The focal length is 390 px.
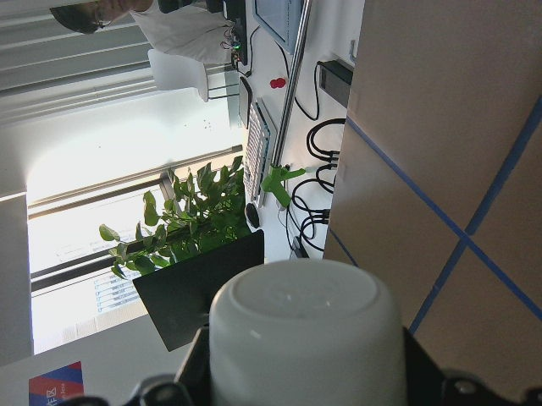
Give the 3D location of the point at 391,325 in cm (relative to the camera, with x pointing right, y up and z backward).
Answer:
(3.3, -3.5, -11.1)

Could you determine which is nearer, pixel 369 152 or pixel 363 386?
pixel 363 386

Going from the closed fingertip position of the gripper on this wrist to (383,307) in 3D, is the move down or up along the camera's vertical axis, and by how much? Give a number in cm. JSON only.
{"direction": "up", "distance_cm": 2.9}

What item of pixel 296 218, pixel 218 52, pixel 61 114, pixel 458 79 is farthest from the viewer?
pixel 61 114

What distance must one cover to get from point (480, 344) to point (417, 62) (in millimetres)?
322

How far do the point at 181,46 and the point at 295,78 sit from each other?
804mm

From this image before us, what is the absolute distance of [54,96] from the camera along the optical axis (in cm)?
297.3

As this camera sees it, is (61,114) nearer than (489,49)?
No

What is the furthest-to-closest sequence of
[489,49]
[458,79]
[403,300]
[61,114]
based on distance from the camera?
[61,114] > [403,300] > [458,79] > [489,49]

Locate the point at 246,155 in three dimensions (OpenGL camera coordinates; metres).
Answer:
(-0.099, 0.153, -1.311)

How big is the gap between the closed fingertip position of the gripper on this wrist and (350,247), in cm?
53.2

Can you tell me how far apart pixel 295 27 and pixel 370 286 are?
2.201 ft

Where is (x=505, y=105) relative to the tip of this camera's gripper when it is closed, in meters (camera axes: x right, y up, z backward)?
(0.180, 0.140, -0.165)

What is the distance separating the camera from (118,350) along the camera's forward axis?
229.3 centimetres

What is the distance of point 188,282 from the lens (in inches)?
36.68

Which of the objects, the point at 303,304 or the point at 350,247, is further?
the point at 350,247

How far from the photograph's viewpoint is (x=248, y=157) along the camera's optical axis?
4.226 ft

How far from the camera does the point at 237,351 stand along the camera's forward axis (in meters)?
0.105

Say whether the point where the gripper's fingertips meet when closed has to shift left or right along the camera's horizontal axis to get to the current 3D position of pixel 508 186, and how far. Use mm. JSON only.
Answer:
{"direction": "right", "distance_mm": 195}

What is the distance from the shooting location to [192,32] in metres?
1.318

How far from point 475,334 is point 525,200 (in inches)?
7.48

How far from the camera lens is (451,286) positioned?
0.460m

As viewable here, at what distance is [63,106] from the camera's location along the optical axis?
119.65 inches

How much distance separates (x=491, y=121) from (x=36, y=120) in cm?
342.4

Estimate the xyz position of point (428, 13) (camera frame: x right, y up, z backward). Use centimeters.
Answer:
(14.4, 17.6, -36.7)

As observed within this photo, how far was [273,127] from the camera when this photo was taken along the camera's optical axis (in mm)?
1027

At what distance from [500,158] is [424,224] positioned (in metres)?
0.143
